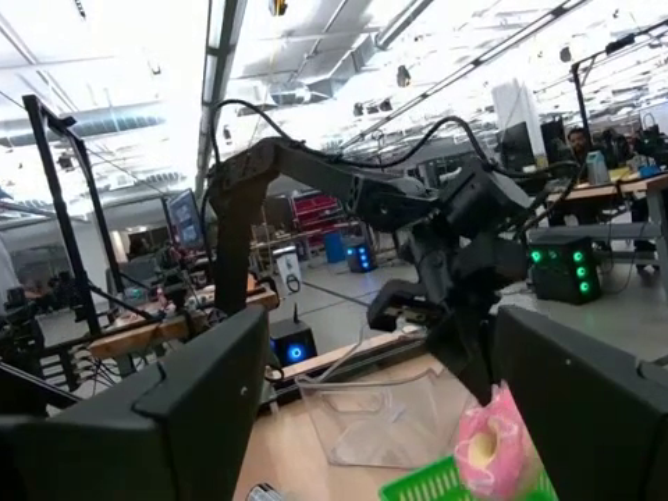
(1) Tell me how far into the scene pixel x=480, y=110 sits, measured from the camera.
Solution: 5.37 m
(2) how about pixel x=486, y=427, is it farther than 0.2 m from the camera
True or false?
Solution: true
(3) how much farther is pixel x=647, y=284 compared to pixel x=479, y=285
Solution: 2.93 m
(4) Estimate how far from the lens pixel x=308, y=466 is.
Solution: 0.54 m
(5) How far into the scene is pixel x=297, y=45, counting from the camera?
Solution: 4.70 m
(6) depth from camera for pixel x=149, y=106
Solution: 5.05 m
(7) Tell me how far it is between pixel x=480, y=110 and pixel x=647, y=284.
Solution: 2.87 m
